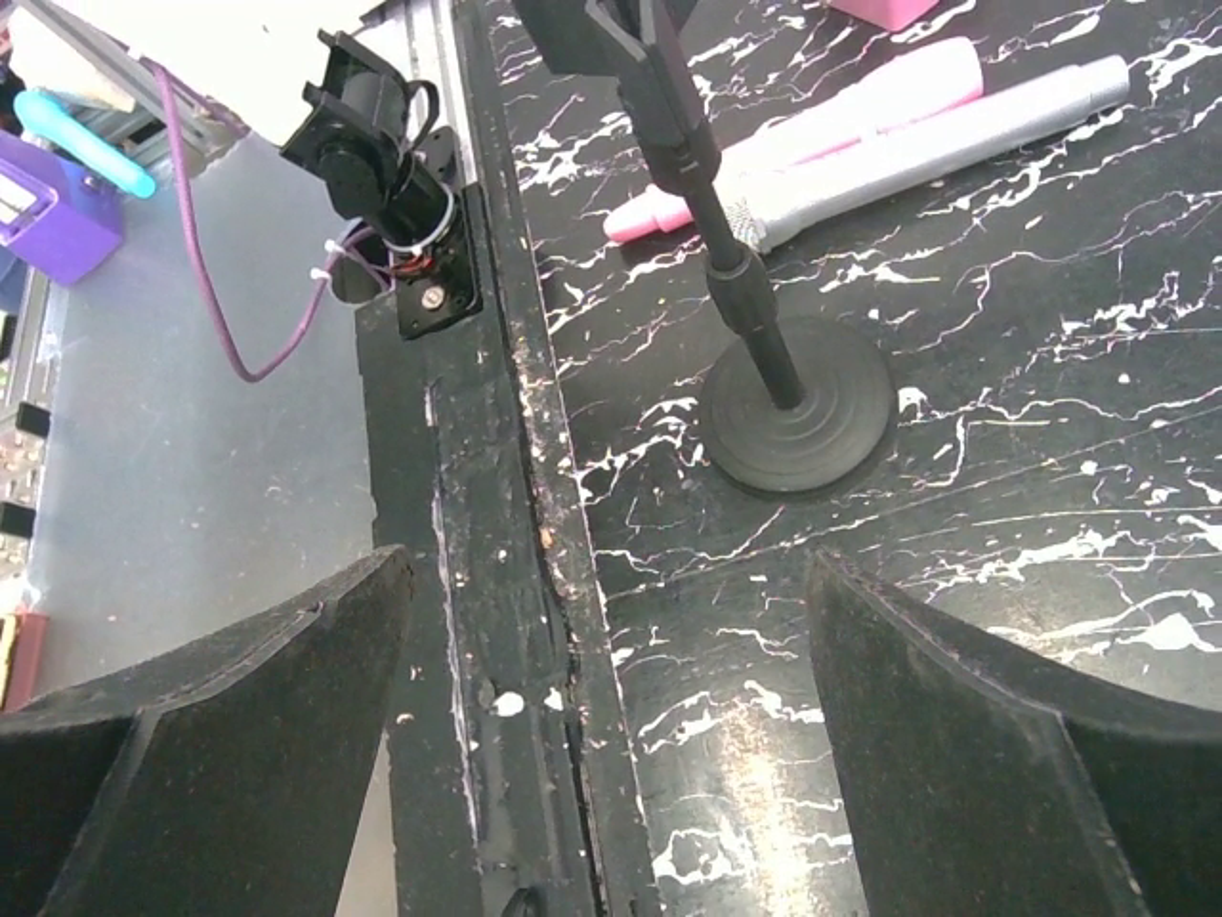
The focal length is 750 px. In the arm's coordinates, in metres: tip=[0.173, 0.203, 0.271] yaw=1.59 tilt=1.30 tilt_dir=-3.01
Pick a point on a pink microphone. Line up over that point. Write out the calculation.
Pink microphone: pixel (936, 77)
Where the gripper would land: (808, 704)
Gap right in the picture: about 0.113 m
Gap up in the picture: about 0.329 m
Picture right, in the arm's axes = (cos(yaw), sin(yaw)) = (cos(1.59), sin(1.59)) = (-0.019, 1.000)
Picture up, in the arm's axes = (-sin(yaw), cos(yaw)) = (-1.000, -0.019)
Move = gap right * picture right + gap up * picture up = 0.113 * (-0.019, 1.000) + 0.329 * (-1.000, -0.019) = (-0.331, 0.107) m
New position = tip + move = (0.173, 0.203) + (-0.331, 0.107) = (-0.158, 0.310) m
Distance to move = sqrt((-0.331)^2 + 0.107^2) = 0.348 m
Lined up already (within 0.02 m)? 0.348 >= 0.02, so no
